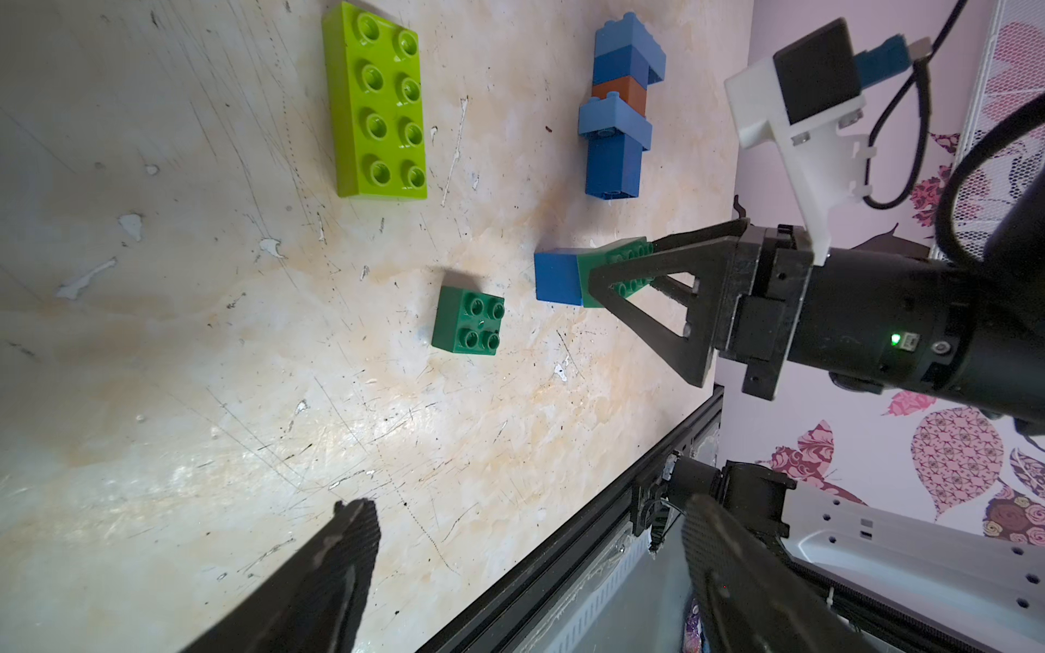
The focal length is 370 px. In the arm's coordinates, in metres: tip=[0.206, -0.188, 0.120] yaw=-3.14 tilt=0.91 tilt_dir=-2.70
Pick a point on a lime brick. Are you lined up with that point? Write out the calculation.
Lime brick: pixel (372, 48)
Spot straight below the gripper: (346, 411)
Offset right in the picture ≈ 0.008 m
Offset up in the picture ≈ 0.138 m
Picture right, in the arm's axes = (cos(yaw), sin(yaw)) = (cos(-3.14), sin(-3.14)) = (-1.000, -0.002)
Picture up, in the arm's axes = (-sin(yaw), cos(yaw)) = (0.002, -1.000)
Move = offset right × picture right + offset up × picture up = 0.008 × (-1.000, -0.002) + 0.138 × (0.002, -1.000) = (-0.008, -0.138) m
New position = tip + move = (0.206, -0.188) + (-0.008, -0.138) = (0.198, -0.326) m
Distance to move = √((-0.008)² + (-0.138)²) = 0.138 m
Lined up (within 0.02 m)? 0.138 ≥ 0.02, so no
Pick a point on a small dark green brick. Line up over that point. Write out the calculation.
Small dark green brick: pixel (469, 311)
Spot straight below the gripper: (346, 411)
Offset right in the picture ≈ 0.055 m
Offset up in the picture ≈ 0.039 m
Picture right, in the arm's axes = (cos(yaw), sin(yaw)) = (cos(-3.14), sin(-3.14)) = (-1.000, -0.002)
Picture up, in the arm's axes = (-sin(yaw), cos(yaw)) = (0.002, -1.000)
Move = offset right × picture right + offset up × picture up = 0.055 × (-1.000, -0.002) + 0.039 × (0.002, -1.000) = (-0.055, -0.039) m
New position = tip + move = (0.206, -0.188) + (-0.055, -0.039) = (0.151, -0.227) m
Distance to move = √((-0.055)² + (-0.039)²) = 0.067 m
Already lined up (within 0.02 m)? 0.067 ≥ 0.02, so no
